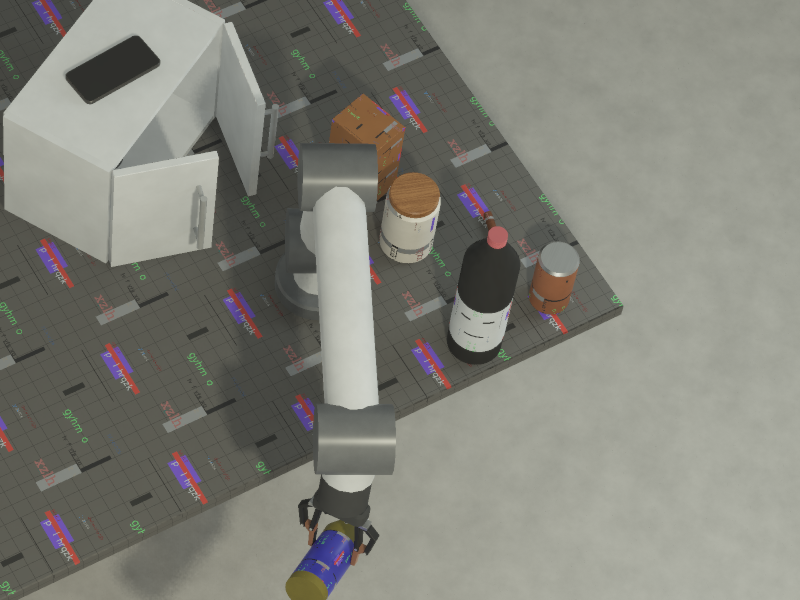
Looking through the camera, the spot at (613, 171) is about 6.09 metres away.
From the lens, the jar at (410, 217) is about 4.96 metres away.
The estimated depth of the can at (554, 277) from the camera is 4.95 metres.
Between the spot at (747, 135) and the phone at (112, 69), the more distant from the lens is the spot at (747, 135).
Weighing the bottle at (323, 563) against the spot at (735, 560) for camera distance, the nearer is the bottle at (323, 563).
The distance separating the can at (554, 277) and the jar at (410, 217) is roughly 0.25 metres.
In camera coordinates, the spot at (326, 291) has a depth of 4.57 metres.
